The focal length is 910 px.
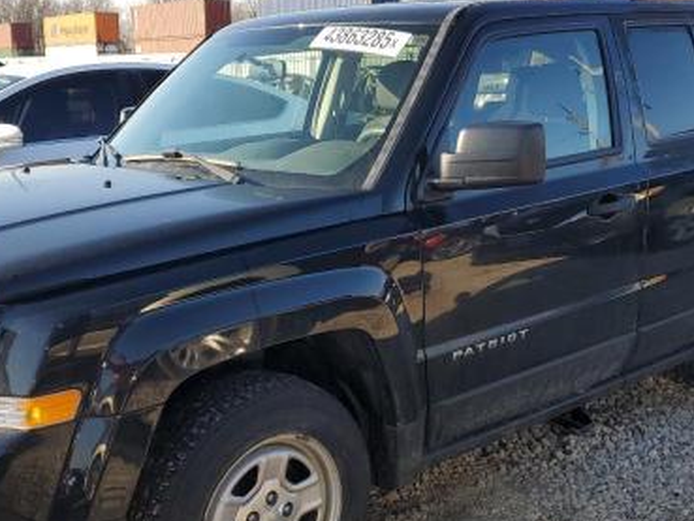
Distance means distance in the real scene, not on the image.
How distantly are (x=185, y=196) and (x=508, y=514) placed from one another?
71.6 inches

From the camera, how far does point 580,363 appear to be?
3569 millimetres

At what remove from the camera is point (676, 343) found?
4.15m

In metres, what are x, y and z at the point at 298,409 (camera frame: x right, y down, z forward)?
(-0.14, 0.43, 2.61)

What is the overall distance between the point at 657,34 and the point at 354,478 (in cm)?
240

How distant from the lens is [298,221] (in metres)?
2.66

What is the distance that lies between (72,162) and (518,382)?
192 cm

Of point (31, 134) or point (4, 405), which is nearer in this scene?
point (4, 405)

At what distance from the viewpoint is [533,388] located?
3.40 m

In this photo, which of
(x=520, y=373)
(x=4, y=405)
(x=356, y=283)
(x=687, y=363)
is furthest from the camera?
(x=687, y=363)

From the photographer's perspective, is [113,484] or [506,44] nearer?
[113,484]

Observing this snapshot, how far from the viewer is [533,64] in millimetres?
3442

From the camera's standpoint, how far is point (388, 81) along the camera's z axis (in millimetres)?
3166

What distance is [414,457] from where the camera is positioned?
2998 mm

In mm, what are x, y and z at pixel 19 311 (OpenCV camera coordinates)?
(-782, 121, 2142)

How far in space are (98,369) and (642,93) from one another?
261 centimetres

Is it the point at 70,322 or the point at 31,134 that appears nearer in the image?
the point at 70,322

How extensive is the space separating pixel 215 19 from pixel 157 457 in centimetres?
3974

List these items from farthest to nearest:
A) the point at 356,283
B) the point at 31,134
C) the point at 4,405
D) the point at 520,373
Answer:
the point at 31,134 → the point at 520,373 → the point at 356,283 → the point at 4,405

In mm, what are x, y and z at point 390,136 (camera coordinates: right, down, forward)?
(138, -400, 2979)

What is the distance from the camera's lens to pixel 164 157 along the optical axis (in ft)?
11.0

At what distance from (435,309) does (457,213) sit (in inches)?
12.8

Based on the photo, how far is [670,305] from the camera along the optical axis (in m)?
3.98
